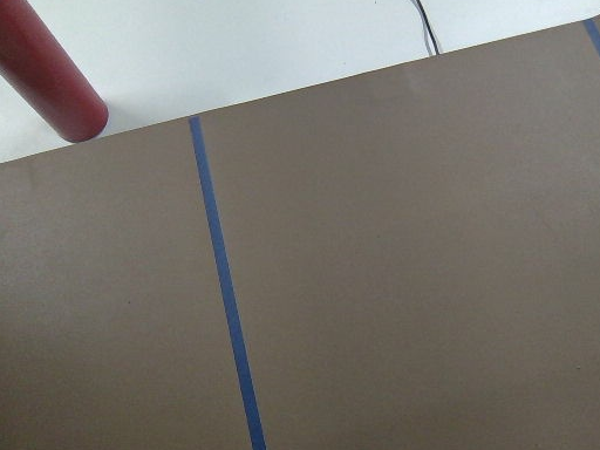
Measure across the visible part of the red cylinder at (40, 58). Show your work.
Physical size ≈ 5.9 cm
Opposite edges: (9, 82), (59, 44)
Size in the image = √((59 - 9)² + (82 - 44)²) = 63 px
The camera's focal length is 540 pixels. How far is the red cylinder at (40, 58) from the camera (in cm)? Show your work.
Distance from the camera = focal length × physical size / size in the image = 540 × 5.9 / 63 = 50.6 cm
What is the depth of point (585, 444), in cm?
41.4
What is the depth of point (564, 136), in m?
0.50
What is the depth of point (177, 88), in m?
0.65
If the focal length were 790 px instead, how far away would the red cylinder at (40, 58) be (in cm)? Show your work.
Distance from the camera = focal length × physical size / size in the image = 790 × 5.9 / 63 = 74.0 cm
